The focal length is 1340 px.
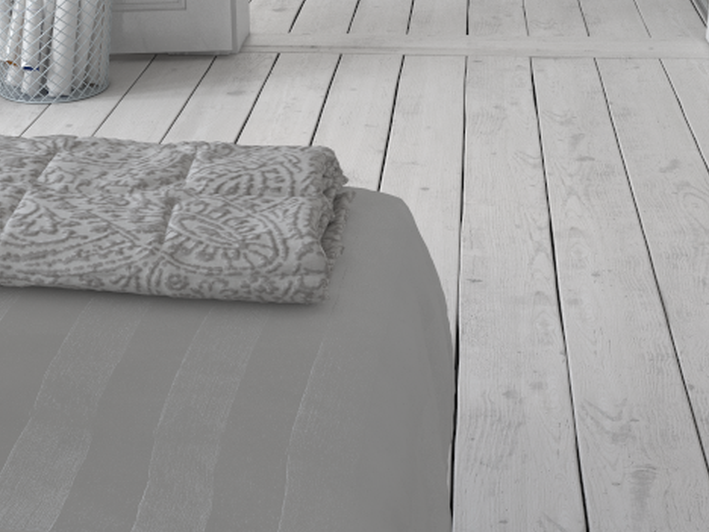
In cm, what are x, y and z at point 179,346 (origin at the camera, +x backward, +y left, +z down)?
(-108, 14, 6)

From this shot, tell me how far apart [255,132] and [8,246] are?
6.72 feet

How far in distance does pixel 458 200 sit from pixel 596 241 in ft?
1.06

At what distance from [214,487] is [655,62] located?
297cm

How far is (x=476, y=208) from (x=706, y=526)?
1079 mm

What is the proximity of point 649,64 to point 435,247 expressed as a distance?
1345 millimetres

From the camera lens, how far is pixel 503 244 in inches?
102

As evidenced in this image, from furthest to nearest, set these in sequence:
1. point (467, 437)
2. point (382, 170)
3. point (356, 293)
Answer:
point (382, 170) → point (467, 437) → point (356, 293)

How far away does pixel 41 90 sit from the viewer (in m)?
3.46

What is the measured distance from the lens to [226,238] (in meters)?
1.15

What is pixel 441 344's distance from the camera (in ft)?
4.17

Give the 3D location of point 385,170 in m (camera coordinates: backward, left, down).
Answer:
(-2.93, -0.07, -0.21)

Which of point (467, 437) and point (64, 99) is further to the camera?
point (64, 99)

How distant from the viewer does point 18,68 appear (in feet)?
11.1

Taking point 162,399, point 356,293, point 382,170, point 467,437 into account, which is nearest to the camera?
point 162,399

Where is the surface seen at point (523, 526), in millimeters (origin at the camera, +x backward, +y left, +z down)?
(-1775, -216, 335)

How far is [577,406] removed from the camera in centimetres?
204

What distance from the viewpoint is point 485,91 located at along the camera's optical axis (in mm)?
3439

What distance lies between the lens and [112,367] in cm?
105

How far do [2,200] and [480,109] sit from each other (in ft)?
7.27

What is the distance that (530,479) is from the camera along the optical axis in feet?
6.14

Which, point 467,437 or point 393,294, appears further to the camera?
point 467,437

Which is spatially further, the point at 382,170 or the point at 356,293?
the point at 382,170
